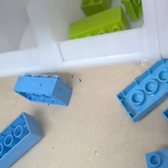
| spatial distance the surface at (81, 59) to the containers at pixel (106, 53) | 1.2 inches. |
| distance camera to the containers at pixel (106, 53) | 8.7 inches. |
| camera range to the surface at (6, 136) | 10.4 inches. |
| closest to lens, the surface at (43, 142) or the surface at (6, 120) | The surface at (43, 142). |
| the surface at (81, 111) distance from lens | 9.9 inches. |
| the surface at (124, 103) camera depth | 8.7 inches. |
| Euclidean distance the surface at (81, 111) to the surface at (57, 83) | 1.6 inches. |
